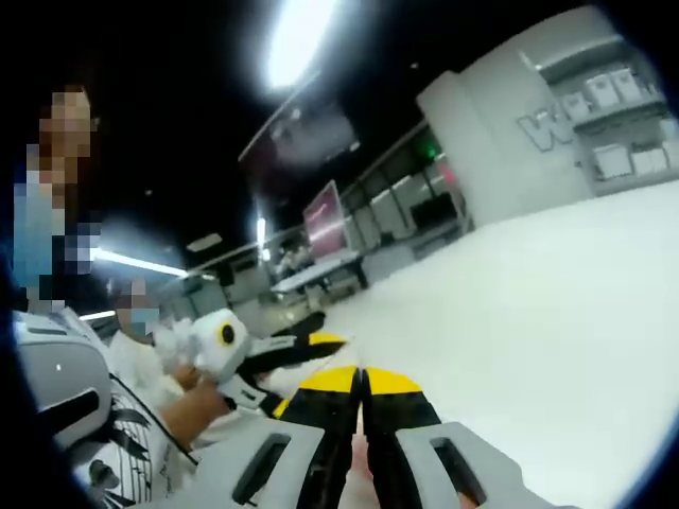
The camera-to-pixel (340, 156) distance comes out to 2 ft.
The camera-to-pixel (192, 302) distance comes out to 12 ft.
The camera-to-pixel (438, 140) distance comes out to 8 ft.
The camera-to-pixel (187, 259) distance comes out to 12 ft.
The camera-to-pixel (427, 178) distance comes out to 11 ft.
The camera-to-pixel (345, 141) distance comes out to 2 ft.
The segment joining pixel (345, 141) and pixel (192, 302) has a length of 15 ft.
